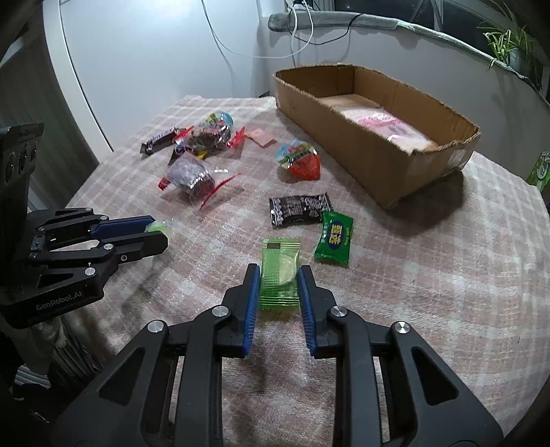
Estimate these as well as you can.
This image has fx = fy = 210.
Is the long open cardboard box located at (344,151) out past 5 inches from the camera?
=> yes
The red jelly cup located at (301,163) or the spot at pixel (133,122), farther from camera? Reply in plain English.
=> The spot at pixel (133,122).
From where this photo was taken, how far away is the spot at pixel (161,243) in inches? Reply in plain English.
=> 5.5 inches, roughly.
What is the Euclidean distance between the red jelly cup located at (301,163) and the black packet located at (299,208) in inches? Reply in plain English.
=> 2.0 inches or so.
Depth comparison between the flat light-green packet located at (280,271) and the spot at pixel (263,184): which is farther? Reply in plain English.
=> The spot at pixel (263,184), I'd say.
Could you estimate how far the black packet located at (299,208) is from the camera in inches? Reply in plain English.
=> 6.6 inches or so.
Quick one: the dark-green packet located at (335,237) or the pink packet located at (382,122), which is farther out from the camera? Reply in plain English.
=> The pink packet.
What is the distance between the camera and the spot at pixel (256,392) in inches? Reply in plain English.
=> That's 3.6 inches.
